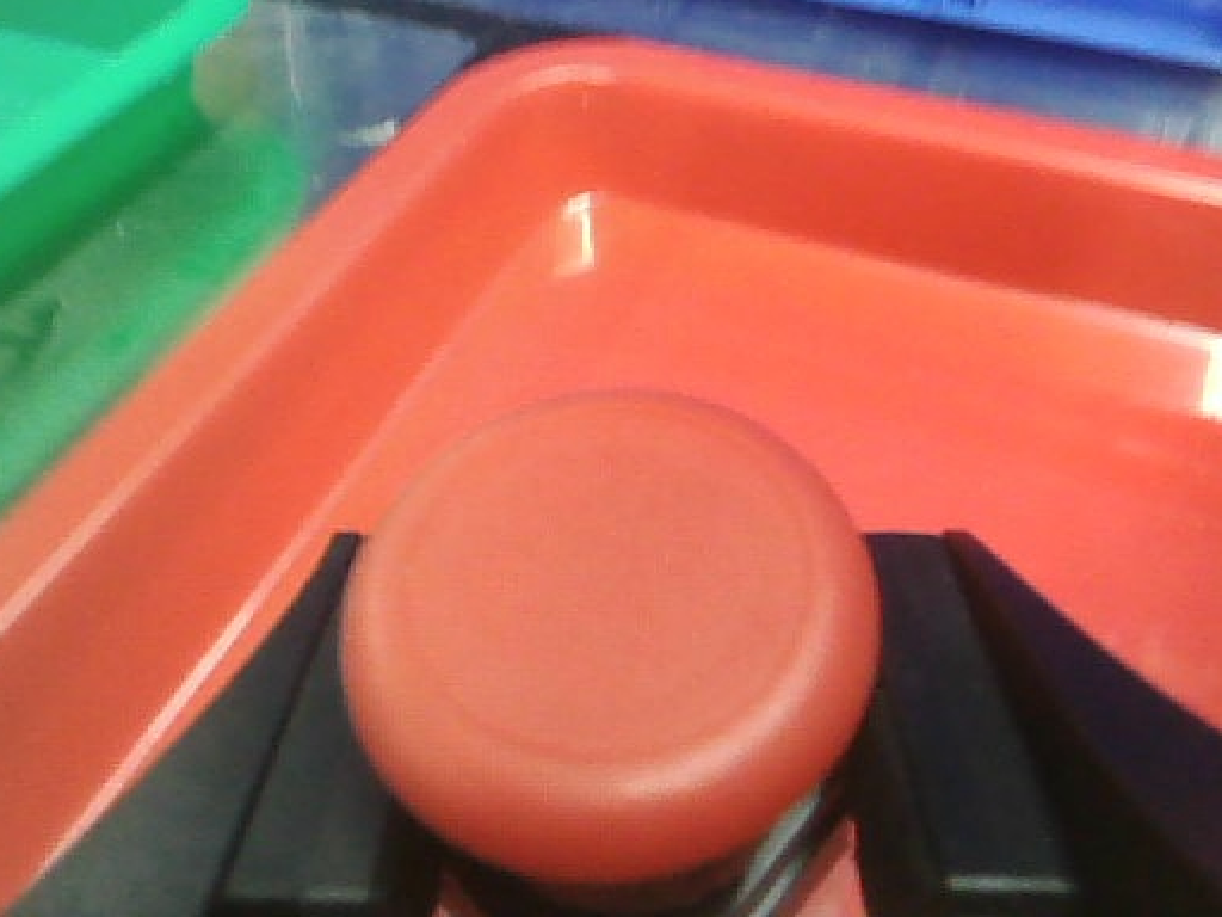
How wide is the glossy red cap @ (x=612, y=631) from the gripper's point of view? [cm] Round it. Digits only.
4

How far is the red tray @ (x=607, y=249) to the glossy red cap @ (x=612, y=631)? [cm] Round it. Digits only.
18

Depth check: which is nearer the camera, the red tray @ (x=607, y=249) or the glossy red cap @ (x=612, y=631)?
glossy red cap

